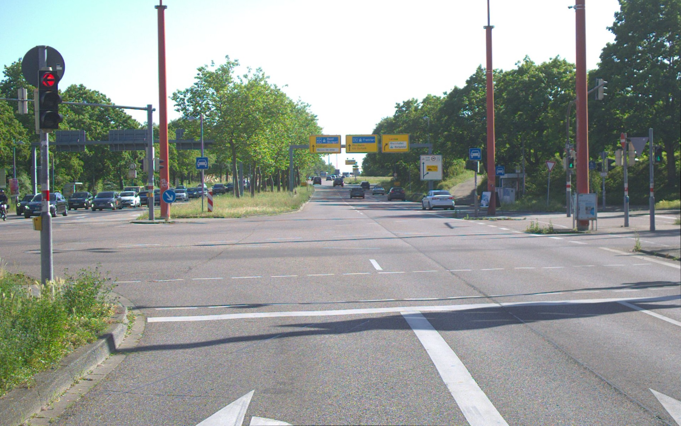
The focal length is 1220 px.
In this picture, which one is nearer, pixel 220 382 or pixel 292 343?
pixel 220 382

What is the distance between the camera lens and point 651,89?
73.3 meters

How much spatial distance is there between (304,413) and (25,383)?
1.94 m

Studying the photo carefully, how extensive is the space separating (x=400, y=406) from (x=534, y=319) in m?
5.95

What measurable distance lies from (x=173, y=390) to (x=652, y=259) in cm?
1859

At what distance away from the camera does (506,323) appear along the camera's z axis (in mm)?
13699

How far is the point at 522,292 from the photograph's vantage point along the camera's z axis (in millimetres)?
18159

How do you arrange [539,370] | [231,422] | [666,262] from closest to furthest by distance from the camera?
[231,422] < [539,370] < [666,262]

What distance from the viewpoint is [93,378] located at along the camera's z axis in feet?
31.5

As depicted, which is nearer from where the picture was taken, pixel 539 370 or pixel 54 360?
pixel 54 360

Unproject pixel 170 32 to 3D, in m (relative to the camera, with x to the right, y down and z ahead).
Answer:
(-8.04, -8.35, 58.12)

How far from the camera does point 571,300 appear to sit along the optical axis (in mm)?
16664

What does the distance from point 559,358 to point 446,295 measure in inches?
261

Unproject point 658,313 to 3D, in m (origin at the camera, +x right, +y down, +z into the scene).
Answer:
(3.91, 1.27, 14.85)

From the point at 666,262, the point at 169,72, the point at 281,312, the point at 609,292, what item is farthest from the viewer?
the point at 169,72

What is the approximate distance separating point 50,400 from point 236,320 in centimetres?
587

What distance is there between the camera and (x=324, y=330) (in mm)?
13022

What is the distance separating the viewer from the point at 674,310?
50.5 ft

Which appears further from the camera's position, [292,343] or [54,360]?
[292,343]

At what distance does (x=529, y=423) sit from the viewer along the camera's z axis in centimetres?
798

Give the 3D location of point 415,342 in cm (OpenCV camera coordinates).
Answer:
(77, 131, 1198)

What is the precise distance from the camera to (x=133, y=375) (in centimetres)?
985

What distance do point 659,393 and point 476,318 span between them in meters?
5.29
